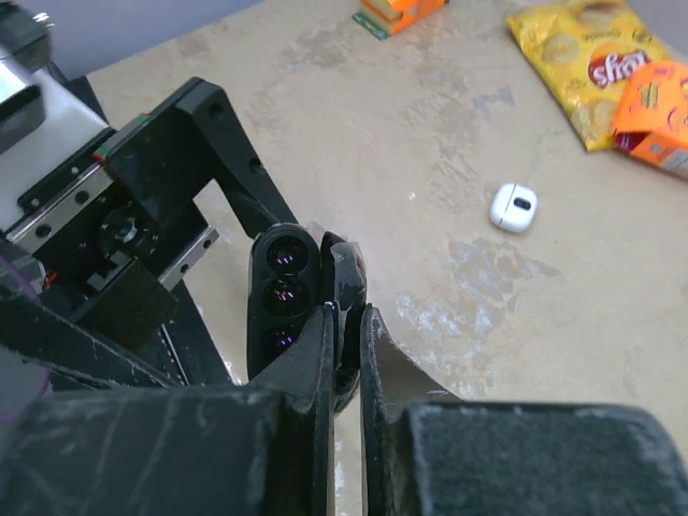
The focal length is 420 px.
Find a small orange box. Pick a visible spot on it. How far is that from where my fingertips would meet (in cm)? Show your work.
Where the fingertips would meet: pixel (348, 315), depth ≈ 14.9 cm
Small orange box: pixel (650, 120), depth ≈ 44.9 cm
Forward = object depth − fingertip depth = 44.9 − 14.9 = 30.0 cm
Right of the fingertips ≈ 32.2 cm
Down from the fingertips ≈ -17.2 cm
Total distance = √(forward² + right² + down²) = √(30.0² + 32.2² + (-17.2)²) = 47.3 cm
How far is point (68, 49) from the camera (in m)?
0.58
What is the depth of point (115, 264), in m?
0.21
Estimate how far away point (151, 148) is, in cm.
19.0
